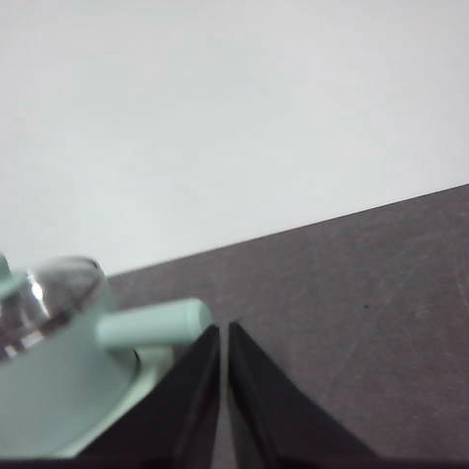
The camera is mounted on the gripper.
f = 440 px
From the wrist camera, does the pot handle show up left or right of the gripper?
left
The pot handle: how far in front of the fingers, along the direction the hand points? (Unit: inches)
6.4 inches
